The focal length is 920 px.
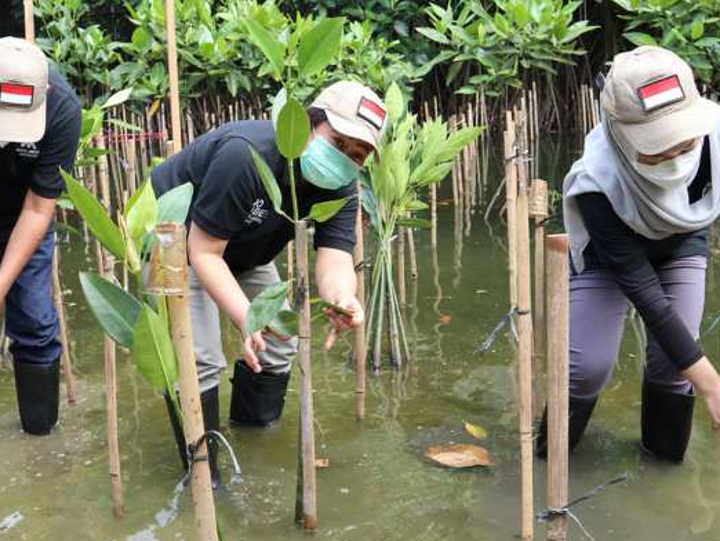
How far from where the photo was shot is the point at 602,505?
2.82 metres

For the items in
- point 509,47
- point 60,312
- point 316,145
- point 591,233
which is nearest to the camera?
point 316,145

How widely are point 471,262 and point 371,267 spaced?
0.59 meters

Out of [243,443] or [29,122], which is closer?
[29,122]

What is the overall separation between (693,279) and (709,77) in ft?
9.40

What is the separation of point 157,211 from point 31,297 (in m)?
1.49

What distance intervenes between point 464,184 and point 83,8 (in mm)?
3115

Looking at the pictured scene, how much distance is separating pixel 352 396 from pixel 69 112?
1.56 m

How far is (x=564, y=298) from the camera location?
1768mm

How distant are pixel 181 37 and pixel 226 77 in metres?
0.38

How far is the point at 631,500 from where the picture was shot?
2.85 m

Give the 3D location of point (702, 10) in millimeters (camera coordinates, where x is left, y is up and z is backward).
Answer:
(-1891, 1440, -5135)

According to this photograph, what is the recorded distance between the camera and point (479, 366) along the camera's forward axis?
392 cm

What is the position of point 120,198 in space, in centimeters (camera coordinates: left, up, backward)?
(159, 48, -600)

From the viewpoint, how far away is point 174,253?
1.50 m

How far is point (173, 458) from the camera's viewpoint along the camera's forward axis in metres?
3.13

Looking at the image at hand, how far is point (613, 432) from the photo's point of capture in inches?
129

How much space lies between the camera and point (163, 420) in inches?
136

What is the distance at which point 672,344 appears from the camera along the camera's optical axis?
253 cm

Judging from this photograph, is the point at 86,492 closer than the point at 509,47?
Yes

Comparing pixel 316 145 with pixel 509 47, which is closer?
pixel 316 145

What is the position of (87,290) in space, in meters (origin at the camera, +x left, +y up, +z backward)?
(0.52, -0.04, -1.72)

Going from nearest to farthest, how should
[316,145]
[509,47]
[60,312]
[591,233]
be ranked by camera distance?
[316,145]
[591,233]
[60,312]
[509,47]
